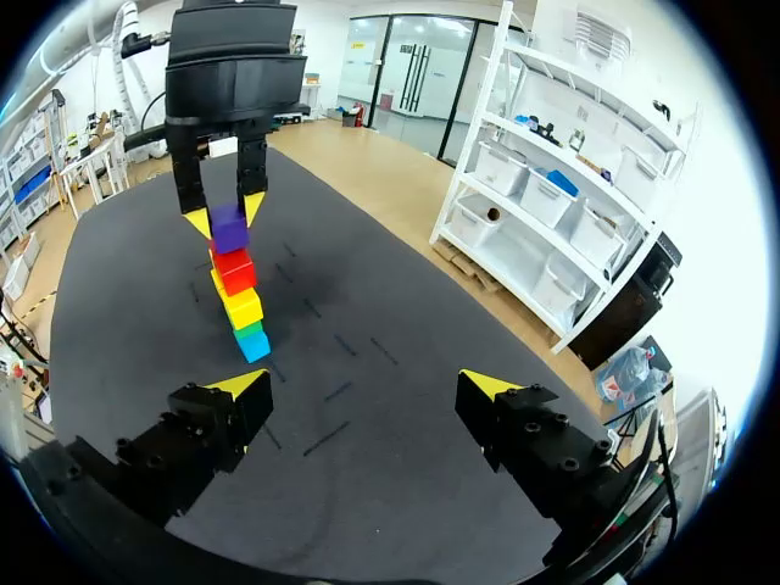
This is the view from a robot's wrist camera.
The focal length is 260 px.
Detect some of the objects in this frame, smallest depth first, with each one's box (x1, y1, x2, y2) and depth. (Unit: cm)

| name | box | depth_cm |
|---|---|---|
| yellow block | [461, 369, 525, 401] | 8.6 |
| yellow block | [183, 207, 211, 239] | 16.4 |
| yellow block | [244, 191, 266, 227] | 19.1 |
| red block | [210, 241, 257, 296] | 19.6 |
| yellow block | [211, 271, 263, 329] | 20.6 |
| blue block | [234, 330, 271, 363] | 24.7 |
| white plastic bin | [519, 169, 575, 228] | 104.8 |
| white metal shelf | [461, 173, 611, 290] | 106.9 |
| white plastic bin | [533, 252, 587, 318] | 115.1 |
| white plastic bin | [474, 141, 528, 196] | 115.9 |
| white plastic bin | [451, 195, 503, 247] | 141.6 |
| white metal shelf | [440, 224, 572, 338] | 145.9 |

